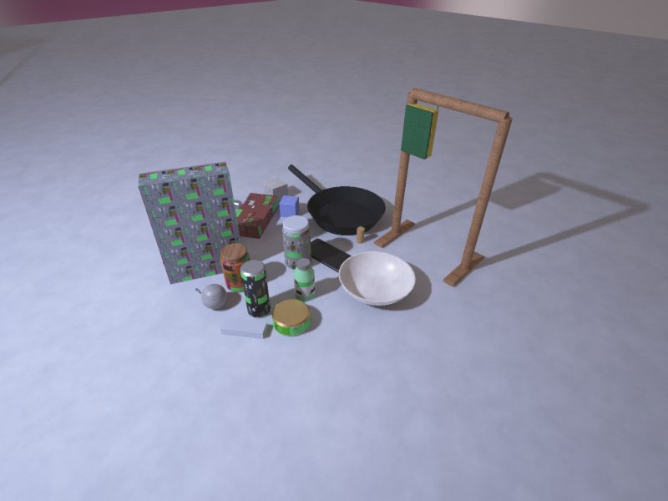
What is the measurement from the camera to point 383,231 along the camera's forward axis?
46.78 inches

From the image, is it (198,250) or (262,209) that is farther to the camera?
(262,209)

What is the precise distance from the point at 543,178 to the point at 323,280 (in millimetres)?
979

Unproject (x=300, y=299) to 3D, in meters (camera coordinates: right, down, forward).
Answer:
(-0.081, 0.117, 0.955)

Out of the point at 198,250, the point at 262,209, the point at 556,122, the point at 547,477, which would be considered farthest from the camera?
the point at 556,122

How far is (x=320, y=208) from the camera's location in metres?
1.278

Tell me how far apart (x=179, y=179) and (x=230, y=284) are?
0.270 m

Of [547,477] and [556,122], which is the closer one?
[547,477]

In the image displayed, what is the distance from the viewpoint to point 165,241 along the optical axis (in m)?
0.923

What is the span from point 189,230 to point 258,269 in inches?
8.45

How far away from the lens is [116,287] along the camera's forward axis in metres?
0.986

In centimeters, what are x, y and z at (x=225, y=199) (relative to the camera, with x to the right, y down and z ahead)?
(-25.0, -11.6, 91.2)

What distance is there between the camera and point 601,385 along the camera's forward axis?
30.84 inches

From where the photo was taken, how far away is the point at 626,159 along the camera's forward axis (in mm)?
1601

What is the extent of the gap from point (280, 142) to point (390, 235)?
2.606 ft

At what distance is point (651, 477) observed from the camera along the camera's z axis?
0.649m

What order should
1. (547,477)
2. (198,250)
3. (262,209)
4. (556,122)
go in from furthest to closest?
(556,122)
(262,209)
(198,250)
(547,477)

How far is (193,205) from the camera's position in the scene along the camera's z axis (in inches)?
35.20

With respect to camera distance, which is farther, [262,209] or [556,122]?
[556,122]

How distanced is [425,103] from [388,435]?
184.5 cm

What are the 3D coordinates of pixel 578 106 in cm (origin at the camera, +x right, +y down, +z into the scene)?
(130.0, -76.6, 211.8)

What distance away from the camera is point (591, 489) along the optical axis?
0.634m

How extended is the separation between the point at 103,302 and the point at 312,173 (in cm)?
82.0
